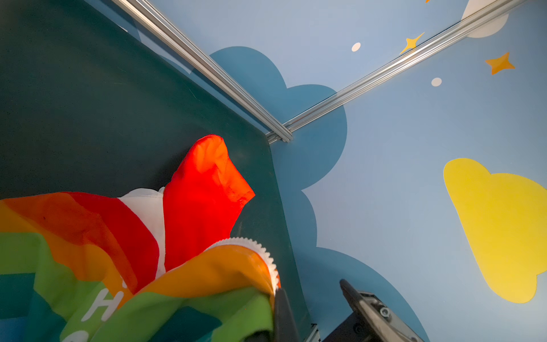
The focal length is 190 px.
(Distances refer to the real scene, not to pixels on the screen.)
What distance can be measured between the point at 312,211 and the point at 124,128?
0.576 m

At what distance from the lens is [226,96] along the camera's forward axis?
0.573 m

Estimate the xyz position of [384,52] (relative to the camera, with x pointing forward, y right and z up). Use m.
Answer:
(0.546, 0.328, 0.355)

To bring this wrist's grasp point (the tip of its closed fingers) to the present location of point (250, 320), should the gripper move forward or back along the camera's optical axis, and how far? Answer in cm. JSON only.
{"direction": "back", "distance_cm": 1.8}

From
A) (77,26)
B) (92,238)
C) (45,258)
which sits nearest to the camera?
(45,258)

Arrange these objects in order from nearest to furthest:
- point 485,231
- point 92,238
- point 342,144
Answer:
1. point 92,238
2. point 485,231
3. point 342,144

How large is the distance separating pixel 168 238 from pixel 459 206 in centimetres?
68.2

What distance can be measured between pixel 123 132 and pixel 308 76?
49.7cm

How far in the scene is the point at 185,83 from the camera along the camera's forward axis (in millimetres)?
470

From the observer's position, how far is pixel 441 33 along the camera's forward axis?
52.0 cm

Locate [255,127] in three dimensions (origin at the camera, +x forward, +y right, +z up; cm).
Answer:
(72.5, -5.4, 20.6)

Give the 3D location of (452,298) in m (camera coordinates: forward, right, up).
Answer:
(0.490, 0.472, -0.268)

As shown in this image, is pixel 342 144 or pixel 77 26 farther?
pixel 342 144

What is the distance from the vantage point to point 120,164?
0.292 m

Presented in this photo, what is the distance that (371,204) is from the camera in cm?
60.3

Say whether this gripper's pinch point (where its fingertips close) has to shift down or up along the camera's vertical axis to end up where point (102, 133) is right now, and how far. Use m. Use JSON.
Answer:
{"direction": "up", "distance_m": 0.124}

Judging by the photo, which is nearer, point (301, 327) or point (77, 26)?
point (77, 26)

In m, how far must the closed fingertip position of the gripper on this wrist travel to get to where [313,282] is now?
0.654

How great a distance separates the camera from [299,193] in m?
0.727

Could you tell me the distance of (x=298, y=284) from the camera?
652 mm

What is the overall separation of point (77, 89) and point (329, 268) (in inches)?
28.49

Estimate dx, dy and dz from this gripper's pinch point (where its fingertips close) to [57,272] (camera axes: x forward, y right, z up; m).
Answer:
(0.076, -0.188, -0.021)

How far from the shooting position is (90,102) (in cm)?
28.3

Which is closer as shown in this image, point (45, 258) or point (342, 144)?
point (45, 258)

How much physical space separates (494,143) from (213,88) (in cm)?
74.1

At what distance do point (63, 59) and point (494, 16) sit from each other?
0.917 meters

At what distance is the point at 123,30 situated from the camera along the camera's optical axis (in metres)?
0.368
